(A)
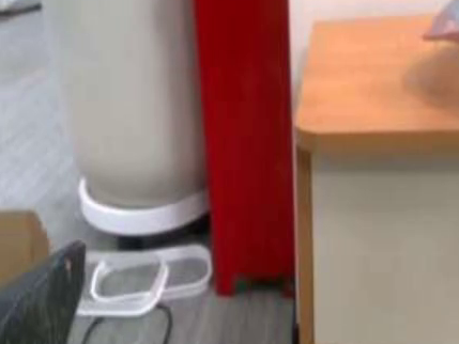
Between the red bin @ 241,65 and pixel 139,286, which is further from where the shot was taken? pixel 139,286
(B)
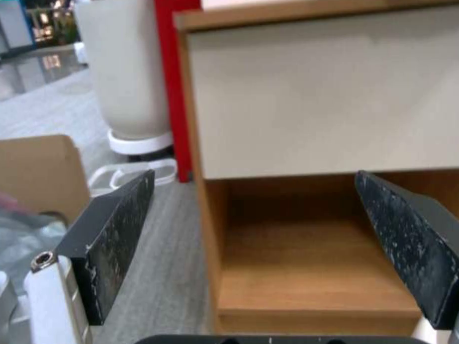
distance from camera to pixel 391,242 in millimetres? 95 millimetres
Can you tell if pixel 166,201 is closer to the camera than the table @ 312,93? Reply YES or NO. NO
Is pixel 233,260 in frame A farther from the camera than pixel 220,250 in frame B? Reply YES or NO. YES
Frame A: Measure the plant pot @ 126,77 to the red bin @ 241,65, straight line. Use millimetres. 253 millimetres
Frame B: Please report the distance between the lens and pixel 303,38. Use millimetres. 268 millimetres
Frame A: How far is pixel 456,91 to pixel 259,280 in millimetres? 683 millimetres
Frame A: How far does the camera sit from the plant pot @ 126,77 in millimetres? 1040 millimetres
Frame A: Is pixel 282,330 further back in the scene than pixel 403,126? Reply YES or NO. YES
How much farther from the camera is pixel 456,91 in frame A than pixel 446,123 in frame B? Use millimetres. 153 millimetres
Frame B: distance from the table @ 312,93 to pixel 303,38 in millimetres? 50 millimetres
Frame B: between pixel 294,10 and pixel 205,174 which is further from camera pixel 205,174
